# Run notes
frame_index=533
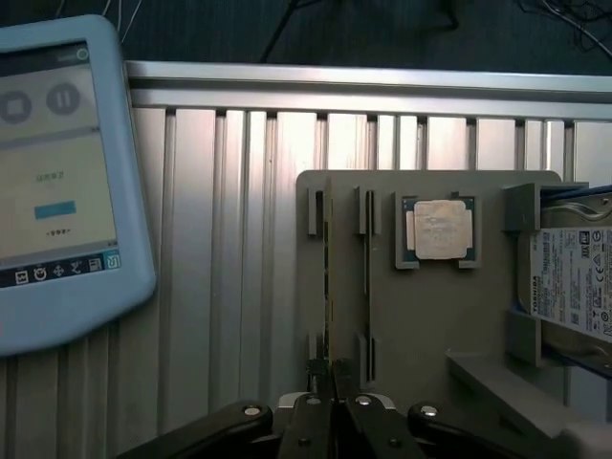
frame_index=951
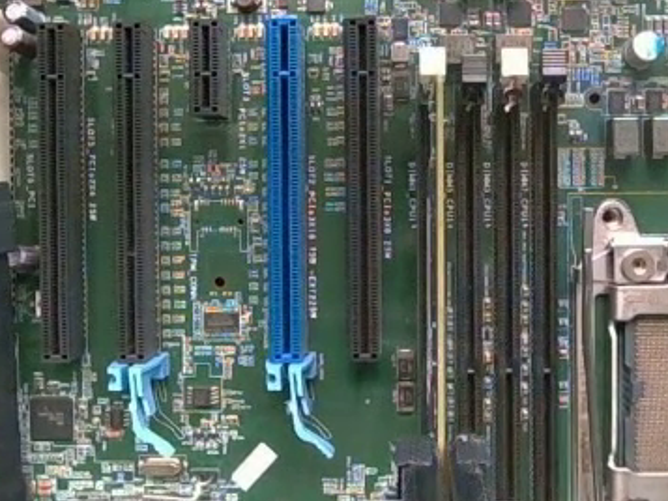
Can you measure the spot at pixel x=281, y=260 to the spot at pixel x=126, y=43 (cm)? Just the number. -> 7.0
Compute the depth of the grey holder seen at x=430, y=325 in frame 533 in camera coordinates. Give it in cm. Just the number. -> 28.9
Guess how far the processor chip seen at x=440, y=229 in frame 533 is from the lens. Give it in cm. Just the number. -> 27.6
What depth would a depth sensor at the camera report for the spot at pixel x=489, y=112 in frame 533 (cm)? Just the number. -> 30.0
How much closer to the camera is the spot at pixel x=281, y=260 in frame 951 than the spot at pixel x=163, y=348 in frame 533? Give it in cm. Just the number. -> 9.9
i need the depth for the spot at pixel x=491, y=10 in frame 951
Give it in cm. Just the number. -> 19.4
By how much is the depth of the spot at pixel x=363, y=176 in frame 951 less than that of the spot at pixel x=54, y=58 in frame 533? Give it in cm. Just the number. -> 7.0
